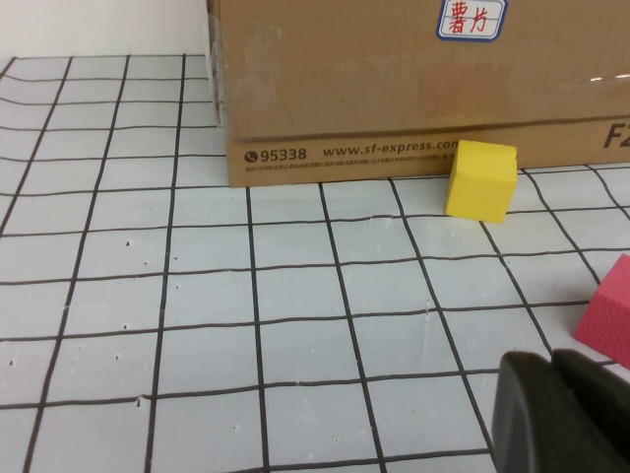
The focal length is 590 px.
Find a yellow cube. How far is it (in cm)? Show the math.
Location: (481, 179)
Edges: (477, 219), (488, 143)
Apparent size = sqrt((488 - 477)^2 + (219 - 143)^2) = 77 px
Actual size: about 4.8 cm
Depth = focal length * actual size / apparent size = 590 * 4.8 / 77 = 36.8 cm
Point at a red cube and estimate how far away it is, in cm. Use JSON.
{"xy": [609, 313], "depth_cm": 28.4}
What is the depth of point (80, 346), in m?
0.291
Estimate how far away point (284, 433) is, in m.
0.259
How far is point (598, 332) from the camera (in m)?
0.293
